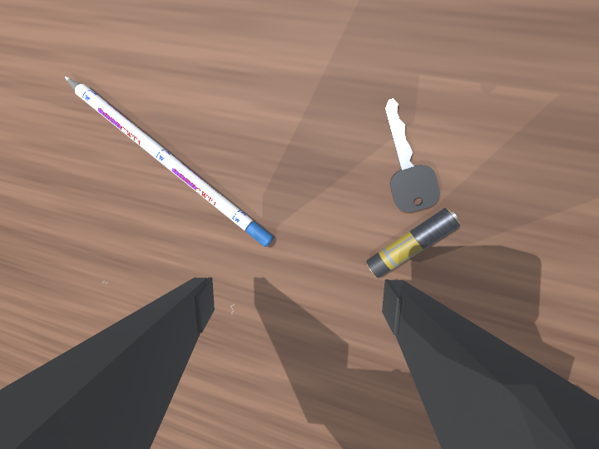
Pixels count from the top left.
In terms of distance from the camera, by what margin does the pen at (171,163) exceed point (505,231)?
Options: 0.023 m | 0.012 m
0.023 m
Who's farther from the camera here, point (17,286) or the battery at (413,242)?
Options: the battery at (413,242) | point (17,286)
point (17,286)
Estimate the real-world distance between point (348,324) and the pen at (171,163).
Options: 0.129 m | 0.268 m
0.129 m
Estimate how far point (505,231) lies from the key at (409,175) in the physical scene.
Options: 0.050 m | 0.021 m | 0.032 m
0.050 m
Find the depth of the key at (409,175).
Options: 0.132 m | 0.075 m | 0.232 m | 0.042 m
0.132 m
is the camera less than 0.24 m away from point (234,138)
Options: No | Yes
Yes
does point (348,324) exceed 0.2 m in distance from the camera
Options: No | Yes
No
How far is point (342,110) from where the picture was taken?
Options: 0.091 m | 0.062 m | 0.135 m
0.135 m
